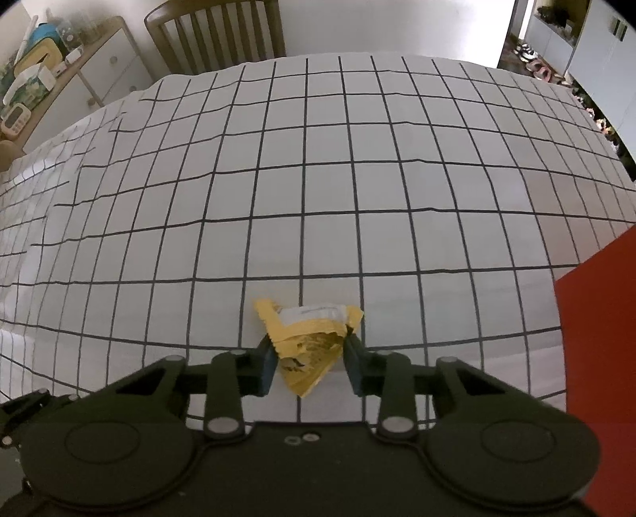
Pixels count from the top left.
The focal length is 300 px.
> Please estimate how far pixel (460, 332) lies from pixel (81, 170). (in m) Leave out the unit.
0.411
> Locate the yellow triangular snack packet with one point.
(310, 338)
